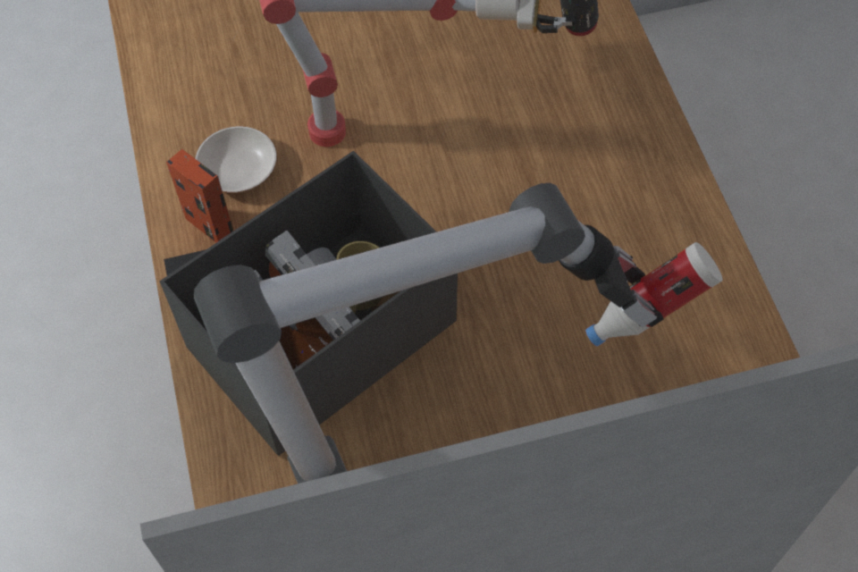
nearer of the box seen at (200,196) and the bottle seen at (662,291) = The bottle.
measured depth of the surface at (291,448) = 1.53 m.
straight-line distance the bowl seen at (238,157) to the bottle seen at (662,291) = 0.90 m.
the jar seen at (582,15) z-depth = 2.05 m.
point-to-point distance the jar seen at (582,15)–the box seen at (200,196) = 0.73 m.
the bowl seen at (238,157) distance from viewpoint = 2.18 m.
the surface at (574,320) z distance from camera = 2.00 m.
